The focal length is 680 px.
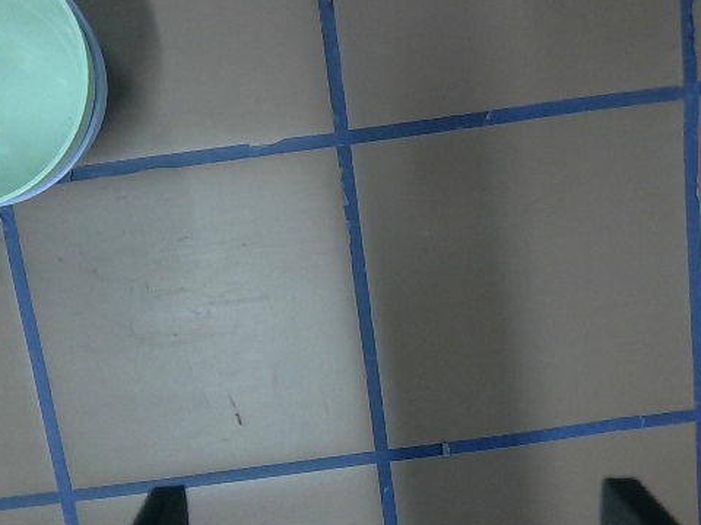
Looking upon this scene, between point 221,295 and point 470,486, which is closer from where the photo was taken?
point 221,295

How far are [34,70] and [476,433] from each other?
0.402m

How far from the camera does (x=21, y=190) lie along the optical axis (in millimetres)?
383

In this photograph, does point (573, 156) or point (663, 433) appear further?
point (663, 433)

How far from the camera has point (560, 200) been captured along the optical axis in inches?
18.88

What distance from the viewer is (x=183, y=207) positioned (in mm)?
473

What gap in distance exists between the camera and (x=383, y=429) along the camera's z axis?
20.00 inches

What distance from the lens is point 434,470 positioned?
51.5 centimetres

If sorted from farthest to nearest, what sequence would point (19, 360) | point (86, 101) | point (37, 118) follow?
point (19, 360) → point (37, 118) → point (86, 101)

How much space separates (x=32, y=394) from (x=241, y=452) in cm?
15.9

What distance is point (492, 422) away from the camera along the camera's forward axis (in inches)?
20.05

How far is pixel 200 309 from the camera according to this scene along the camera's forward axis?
0.487 metres

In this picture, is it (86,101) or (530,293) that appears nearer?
(86,101)

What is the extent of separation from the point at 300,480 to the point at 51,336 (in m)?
0.212

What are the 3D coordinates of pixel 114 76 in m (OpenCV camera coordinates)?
(-0.160, -0.126, 0.455)

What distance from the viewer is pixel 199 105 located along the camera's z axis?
460 millimetres

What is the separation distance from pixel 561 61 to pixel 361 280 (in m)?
0.203

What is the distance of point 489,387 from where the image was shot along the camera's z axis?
0.504 m

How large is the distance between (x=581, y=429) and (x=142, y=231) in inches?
13.95

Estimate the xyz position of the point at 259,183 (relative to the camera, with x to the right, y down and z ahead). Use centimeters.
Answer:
(-6.4, -5.6, 47.1)

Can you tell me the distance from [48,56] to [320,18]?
0.180 meters

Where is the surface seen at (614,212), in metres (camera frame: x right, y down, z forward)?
(0.186, -0.036, 0.482)

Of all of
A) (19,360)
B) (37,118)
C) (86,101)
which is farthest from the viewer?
(19,360)
